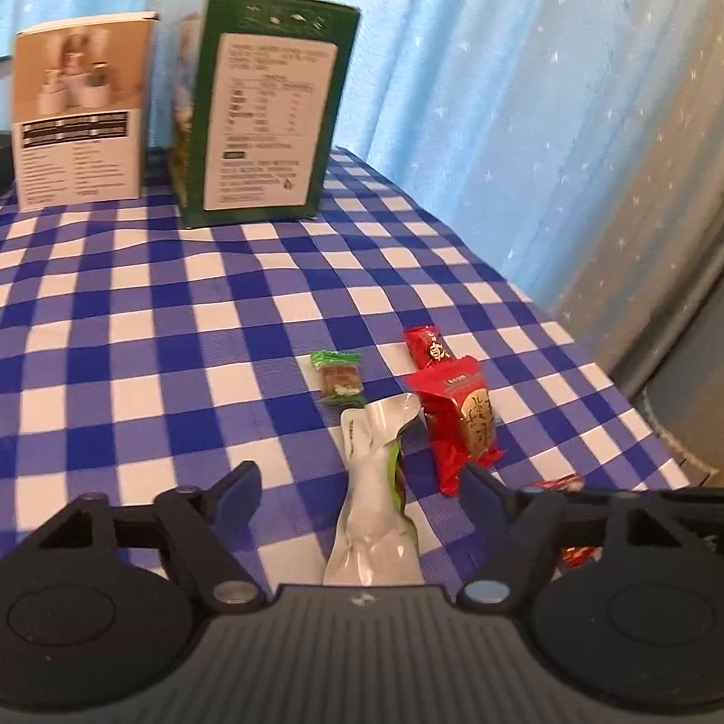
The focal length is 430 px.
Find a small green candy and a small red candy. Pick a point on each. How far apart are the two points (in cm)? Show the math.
Small green candy: at (339, 378), depth ≈ 24.1 cm
Small red candy: at (428, 349), depth ≈ 27.4 cm
Gap in the image plane ≈ 5.8 cm
Depth gap = 27.4 - 24.1 = 3.3 cm
Distance = √(gap in the image plane² + depth gap²) = √(5.8² + 3.3²) = 6.7 cm
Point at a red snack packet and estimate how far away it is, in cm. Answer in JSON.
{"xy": [460, 424], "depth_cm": 21.3}
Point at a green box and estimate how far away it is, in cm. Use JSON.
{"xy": [264, 116], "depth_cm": 29.5}
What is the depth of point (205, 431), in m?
0.21
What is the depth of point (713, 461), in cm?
87.0
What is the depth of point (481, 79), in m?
0.58
